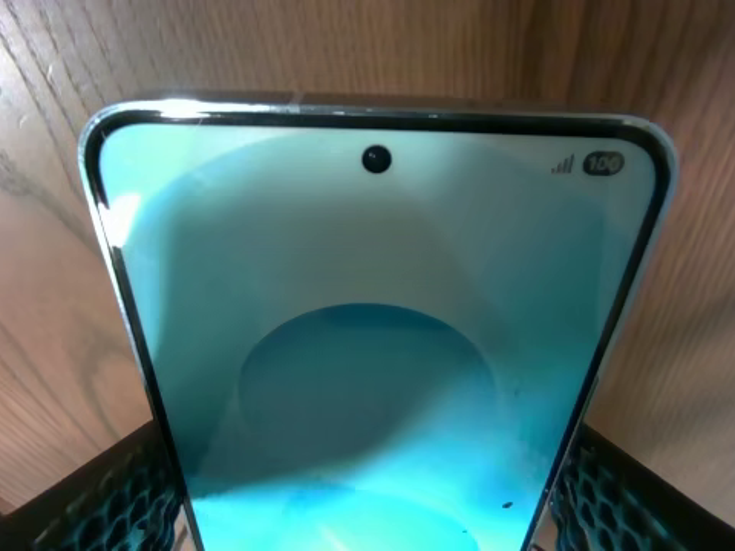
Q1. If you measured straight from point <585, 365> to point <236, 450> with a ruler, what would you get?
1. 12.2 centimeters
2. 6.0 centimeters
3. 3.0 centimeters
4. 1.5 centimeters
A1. 2

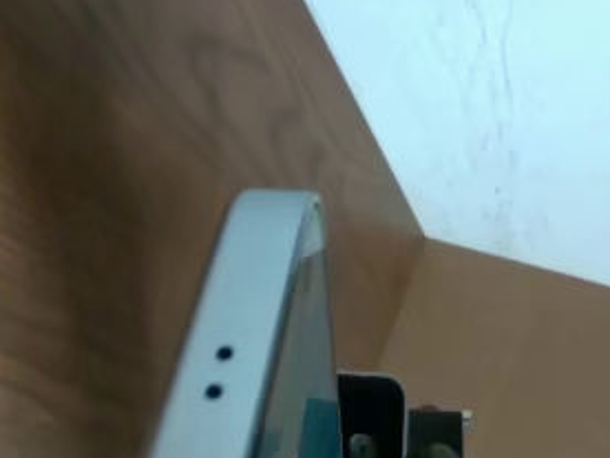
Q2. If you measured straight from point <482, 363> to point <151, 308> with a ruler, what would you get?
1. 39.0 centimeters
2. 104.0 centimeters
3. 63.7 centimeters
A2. 3

